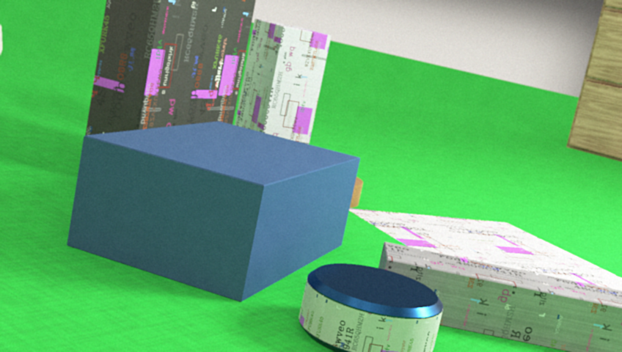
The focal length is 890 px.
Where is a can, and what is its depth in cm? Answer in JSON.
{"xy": [369, 310], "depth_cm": 50.7}
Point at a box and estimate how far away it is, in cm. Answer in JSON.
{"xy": [282, 80], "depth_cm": 98.3}
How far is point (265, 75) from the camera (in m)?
1.002
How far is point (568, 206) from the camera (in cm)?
121.5
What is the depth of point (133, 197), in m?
0.590
